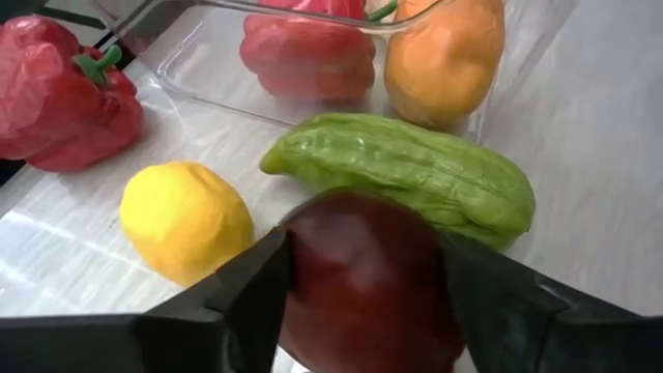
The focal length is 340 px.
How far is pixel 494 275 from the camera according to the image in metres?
0.074

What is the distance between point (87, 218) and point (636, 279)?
26.1cm

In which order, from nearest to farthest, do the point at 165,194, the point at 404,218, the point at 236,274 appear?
the point at 236,274 < the point at 404,218 < the point at 165,194

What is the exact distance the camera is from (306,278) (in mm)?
96

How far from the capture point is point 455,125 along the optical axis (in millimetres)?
181

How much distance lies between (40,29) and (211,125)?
85 mm

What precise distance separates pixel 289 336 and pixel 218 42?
204 millimetres

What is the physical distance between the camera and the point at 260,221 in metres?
0.167

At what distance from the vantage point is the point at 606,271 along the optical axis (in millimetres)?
141

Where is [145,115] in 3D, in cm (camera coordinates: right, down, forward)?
(-11.7, -4.6, 20.6)

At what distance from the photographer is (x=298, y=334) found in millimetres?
101

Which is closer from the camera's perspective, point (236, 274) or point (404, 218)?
point (236, 274)

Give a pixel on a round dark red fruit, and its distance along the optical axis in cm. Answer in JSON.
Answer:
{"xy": [365, 271], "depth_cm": 9.0}

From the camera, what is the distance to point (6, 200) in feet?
0.611

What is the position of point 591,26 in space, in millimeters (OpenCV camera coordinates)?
(158, -101, 205)

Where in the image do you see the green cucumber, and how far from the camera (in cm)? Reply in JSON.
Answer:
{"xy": [407, 174], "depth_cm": 12.5}

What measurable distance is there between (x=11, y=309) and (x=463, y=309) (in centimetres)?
20.1

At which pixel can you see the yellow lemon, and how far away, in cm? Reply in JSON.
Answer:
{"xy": [186, 219], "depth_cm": 12.5}

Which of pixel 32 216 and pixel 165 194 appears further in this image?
pixel 32 216

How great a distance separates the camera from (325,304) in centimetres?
9.4
